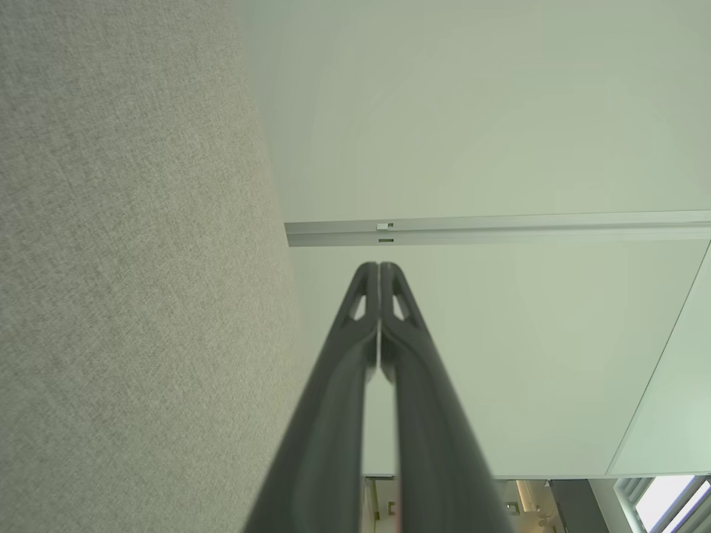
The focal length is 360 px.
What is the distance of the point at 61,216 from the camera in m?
0.16

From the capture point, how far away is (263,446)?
0.37 metres

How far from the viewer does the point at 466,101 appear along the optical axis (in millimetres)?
643

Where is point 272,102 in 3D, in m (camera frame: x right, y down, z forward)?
(-0.160, -0.319, 0.688)

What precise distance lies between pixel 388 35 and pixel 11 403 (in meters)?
0.68

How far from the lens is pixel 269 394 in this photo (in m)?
0.39

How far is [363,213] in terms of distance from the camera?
791mm

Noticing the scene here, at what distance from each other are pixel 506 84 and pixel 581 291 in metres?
0.50

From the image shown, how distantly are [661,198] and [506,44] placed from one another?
0.44 meters

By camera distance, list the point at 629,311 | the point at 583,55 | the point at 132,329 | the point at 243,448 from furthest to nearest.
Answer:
the point at 629,311
the point at 583,55
the point at 243,448
the point at 132,329

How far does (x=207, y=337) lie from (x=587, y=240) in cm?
78.1

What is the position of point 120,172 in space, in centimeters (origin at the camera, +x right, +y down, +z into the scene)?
(-12.3, -5.0, 18.9)

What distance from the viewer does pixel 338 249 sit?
0.86 m

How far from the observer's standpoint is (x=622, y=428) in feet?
3.33

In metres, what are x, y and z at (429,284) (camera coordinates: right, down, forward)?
(0.185, 0.043, 0.876)

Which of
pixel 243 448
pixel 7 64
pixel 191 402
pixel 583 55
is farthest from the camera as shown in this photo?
pixel 583 55

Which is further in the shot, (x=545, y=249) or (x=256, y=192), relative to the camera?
(x=545, y=249)

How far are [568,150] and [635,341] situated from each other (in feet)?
1.78

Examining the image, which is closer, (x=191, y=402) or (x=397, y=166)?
(x=191, y=402)

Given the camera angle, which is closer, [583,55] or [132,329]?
[132,329]

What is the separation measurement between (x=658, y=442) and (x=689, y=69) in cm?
102.2

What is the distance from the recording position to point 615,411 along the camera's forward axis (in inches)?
39.05

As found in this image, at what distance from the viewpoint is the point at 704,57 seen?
53.9cm
